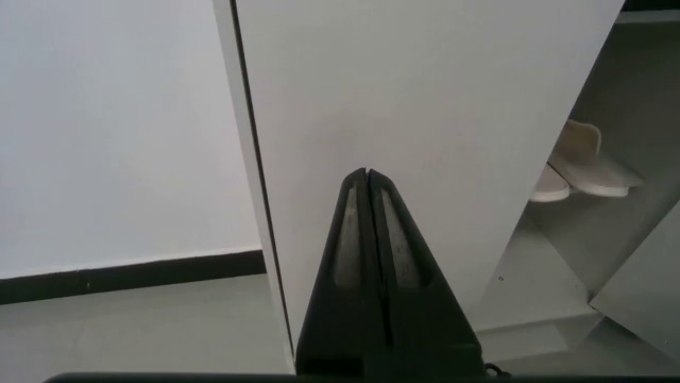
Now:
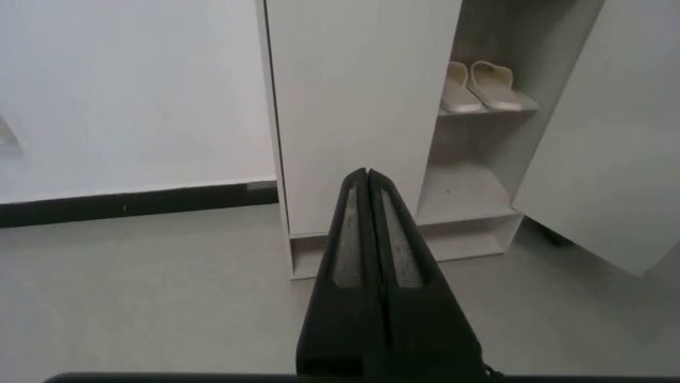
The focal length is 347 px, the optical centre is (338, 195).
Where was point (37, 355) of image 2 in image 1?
out of view
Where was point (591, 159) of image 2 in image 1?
out of view
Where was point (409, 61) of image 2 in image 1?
[484, 158]
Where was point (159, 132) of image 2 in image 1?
[122, 199]
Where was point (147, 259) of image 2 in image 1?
[109, 357]
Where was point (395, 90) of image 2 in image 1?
[456, 199]
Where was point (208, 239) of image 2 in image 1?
[189, 329]
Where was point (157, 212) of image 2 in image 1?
[128, 287]
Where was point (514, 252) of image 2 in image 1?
[585, 352]
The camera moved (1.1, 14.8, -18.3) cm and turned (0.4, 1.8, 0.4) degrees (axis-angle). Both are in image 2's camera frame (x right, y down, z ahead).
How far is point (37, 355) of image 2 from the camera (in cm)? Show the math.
Same point in image 1: out of view, so can't triangulate
Depth by eye ≈ 62.6 cm
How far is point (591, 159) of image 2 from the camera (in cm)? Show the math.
Same point in image 1: out of view, so can't triangulate
Depth by eye ≈ 56.8 cm
